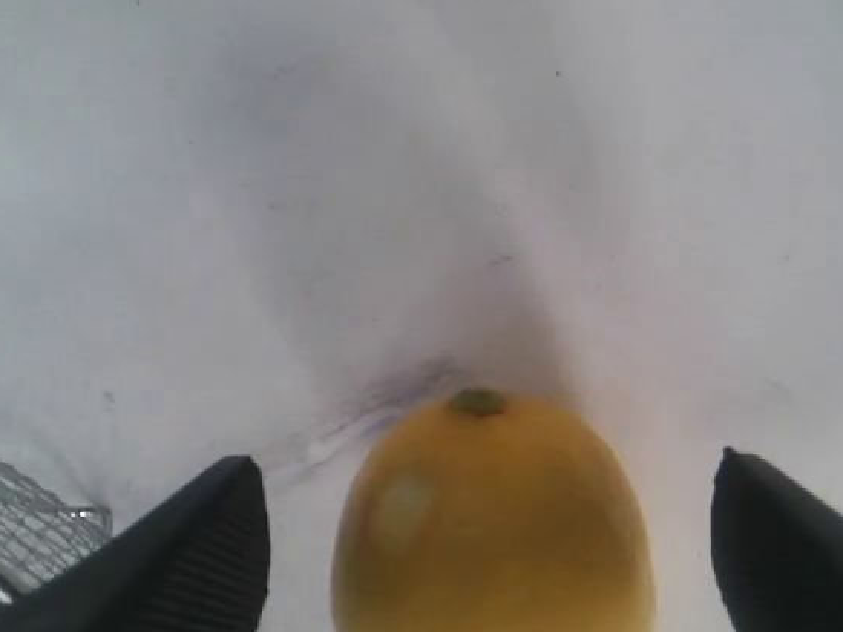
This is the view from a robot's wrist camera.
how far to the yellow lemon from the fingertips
approx. 1.3 centimetres
